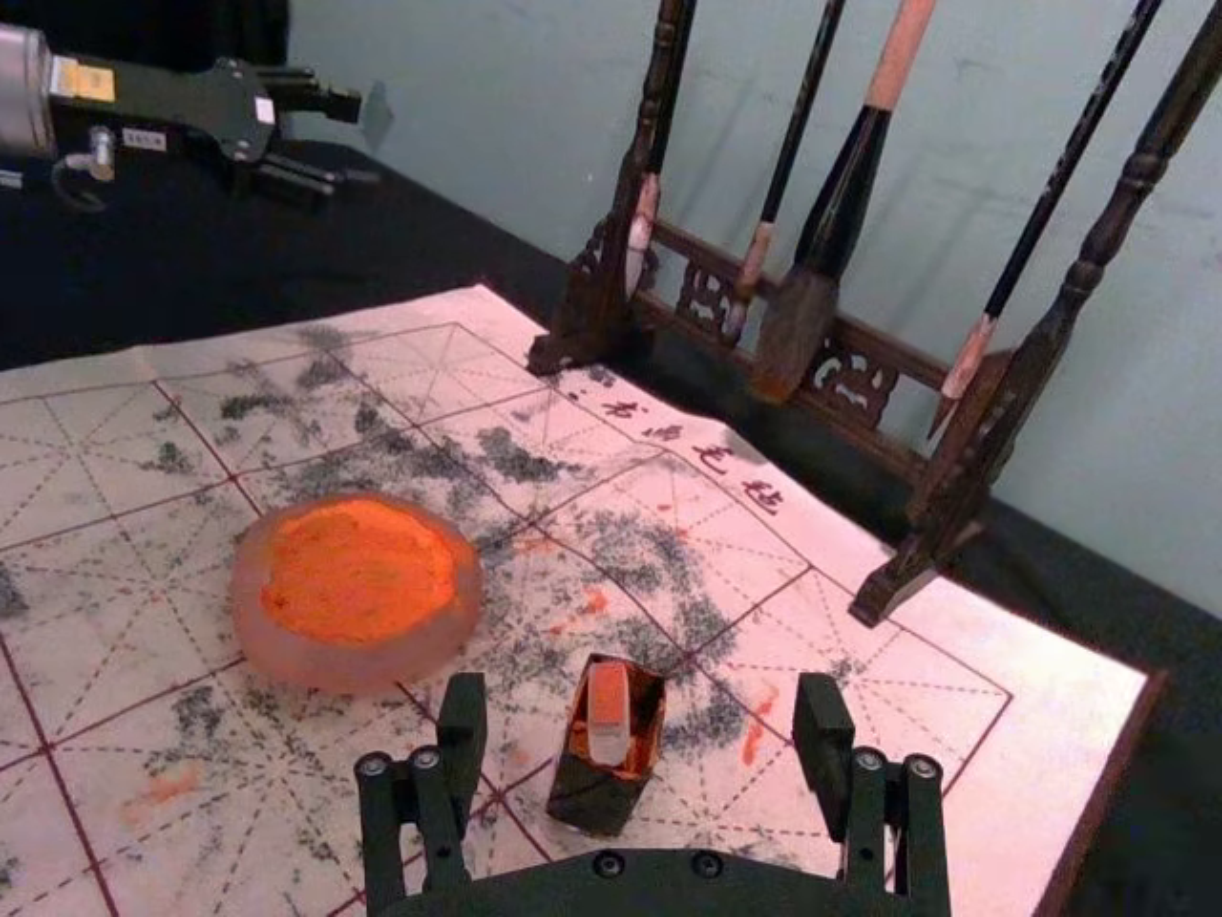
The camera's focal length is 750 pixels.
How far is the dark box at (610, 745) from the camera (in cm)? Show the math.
Physical size ≈ 5.4 cm
Endpoints: (586, 832), (634, 663)
Apparent size = √((634 − 586)² + (832 − 663)²) = 176 px
Distance from the camera = focal length × physical size ÷ apparent size = 750 × 5.4 ÷ 176 = 23.0 cm
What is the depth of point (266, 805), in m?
0.22
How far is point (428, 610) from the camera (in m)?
0.28
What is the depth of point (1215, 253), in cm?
35.7
